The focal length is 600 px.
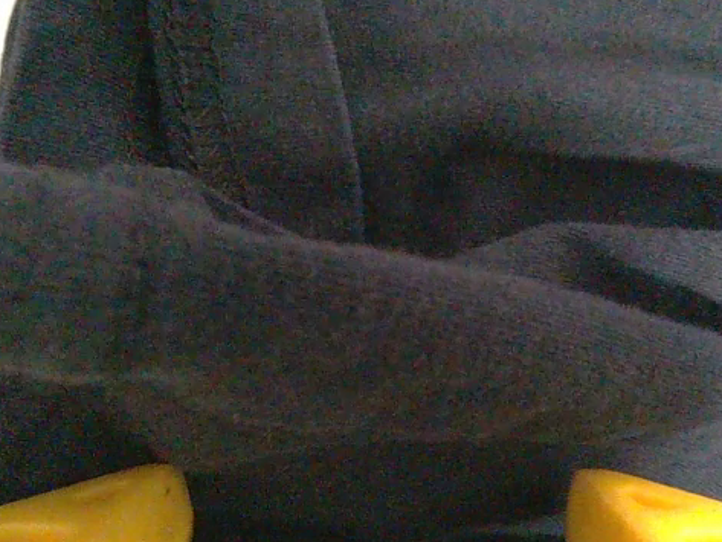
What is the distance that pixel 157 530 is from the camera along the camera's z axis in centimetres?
8.4

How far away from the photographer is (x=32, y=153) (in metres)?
0.084

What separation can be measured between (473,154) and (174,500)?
74 millimetres

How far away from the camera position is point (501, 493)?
0.094 metres

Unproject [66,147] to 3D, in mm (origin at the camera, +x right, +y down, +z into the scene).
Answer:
(-42, -18, 86)

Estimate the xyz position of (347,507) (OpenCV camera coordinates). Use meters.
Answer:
(-0.002, 0.037, 0.092)

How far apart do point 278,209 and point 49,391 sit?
0.042 meters

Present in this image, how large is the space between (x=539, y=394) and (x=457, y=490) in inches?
1.09

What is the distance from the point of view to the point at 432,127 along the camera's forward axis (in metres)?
0.100

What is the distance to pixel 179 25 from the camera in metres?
0.090

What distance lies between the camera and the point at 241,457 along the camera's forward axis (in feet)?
0.271

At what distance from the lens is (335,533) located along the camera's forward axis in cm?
9.8

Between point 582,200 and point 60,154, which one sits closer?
point 60,154

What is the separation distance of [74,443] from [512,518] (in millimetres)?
68

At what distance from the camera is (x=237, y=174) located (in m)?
0.093

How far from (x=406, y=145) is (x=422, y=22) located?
22mm

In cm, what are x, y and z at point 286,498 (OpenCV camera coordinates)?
(-1.2, 3.5, 9.2)

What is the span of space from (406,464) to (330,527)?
0.018 meters

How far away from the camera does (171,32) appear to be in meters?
0.090
